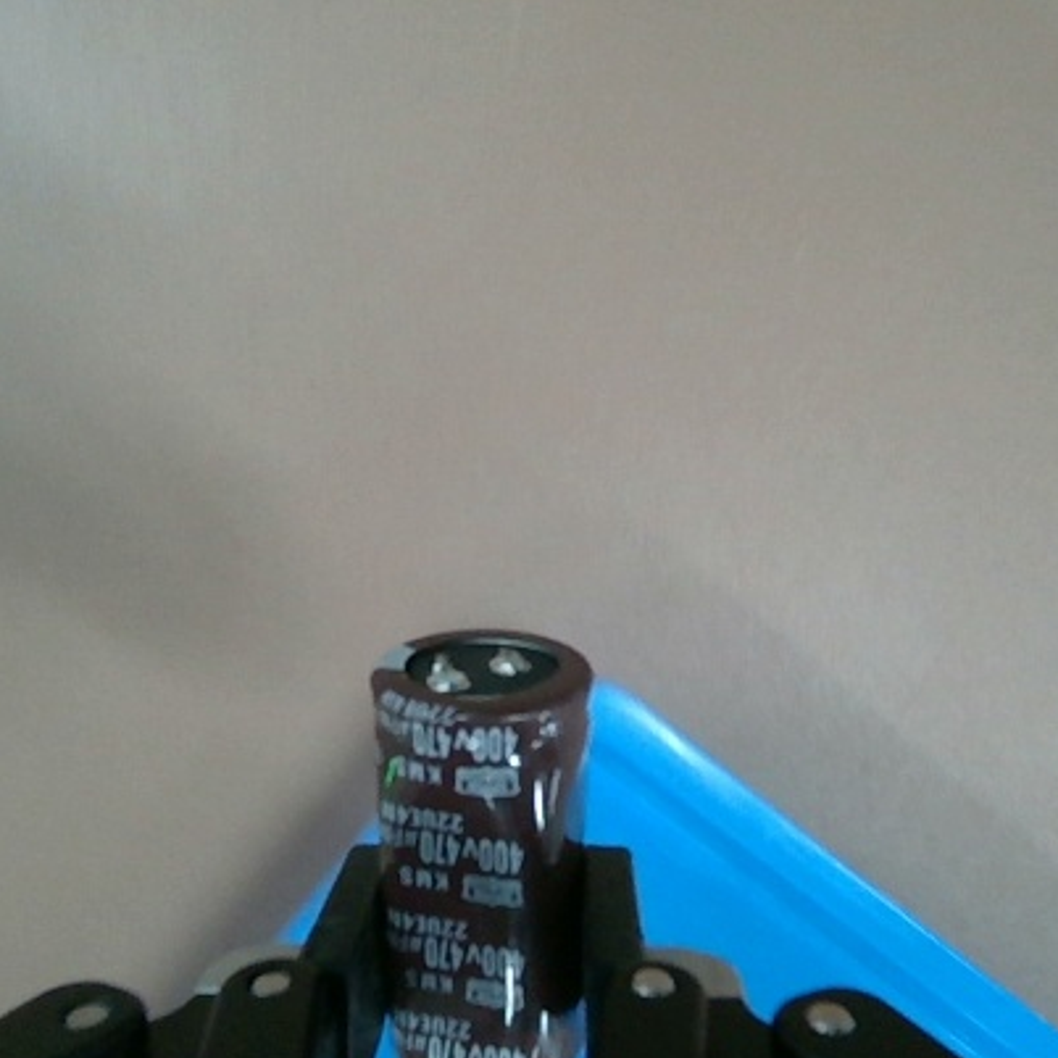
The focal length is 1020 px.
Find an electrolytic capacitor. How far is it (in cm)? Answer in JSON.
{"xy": [477, 864], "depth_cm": 13.3}
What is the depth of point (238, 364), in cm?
28.1
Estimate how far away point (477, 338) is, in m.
0.289
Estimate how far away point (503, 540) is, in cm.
29.7
